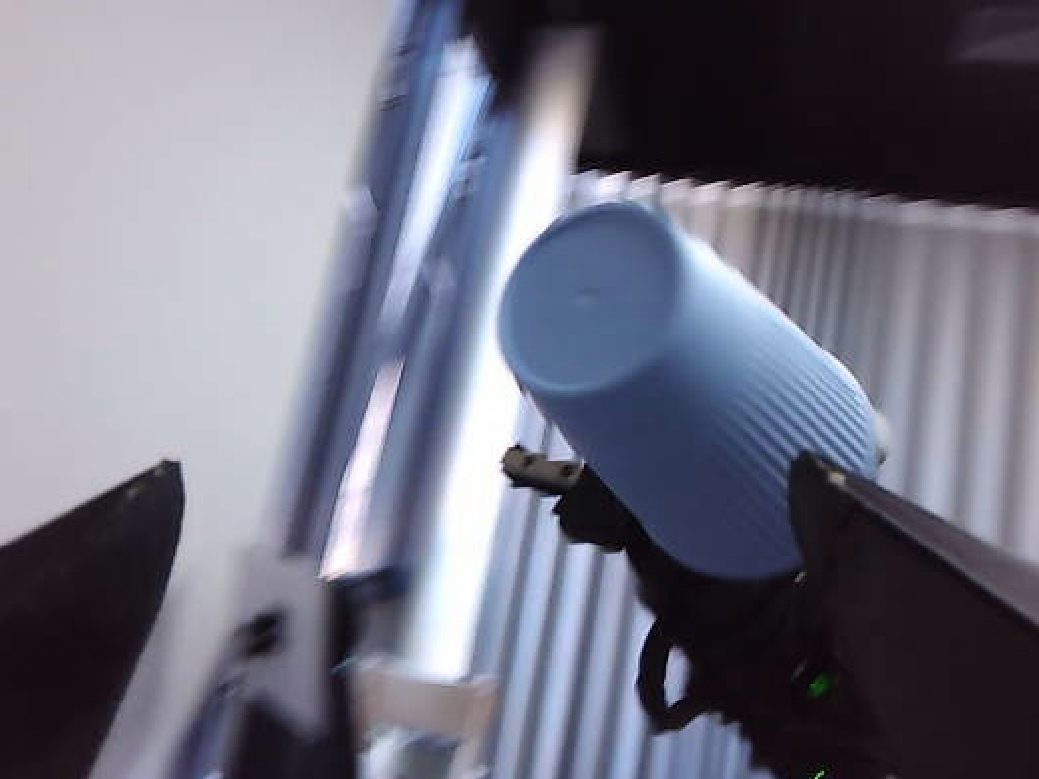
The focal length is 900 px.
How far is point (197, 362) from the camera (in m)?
1.37
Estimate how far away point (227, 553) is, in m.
1.57
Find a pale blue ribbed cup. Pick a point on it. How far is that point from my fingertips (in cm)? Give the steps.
Where the fingertips would meet: pixel (487, 485), depth ~ 13.3 cm
Pale blue ribbed cup: pixel (674, 376), depth ~ 24.5 cm
Forward = object depth - fingertip depth = 24.5 - 13.3 = 11.2 cm
Right of the fingertips ~ 5.1 cm
Down from the fingertips ~ -0.7 cm
Distance = sqrt(forward**2 + right**2 + down**2) = sqrt(11.2**2 + 5.1**2 + (-0.7)**2) = 12.3 cm
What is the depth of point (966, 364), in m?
2.74
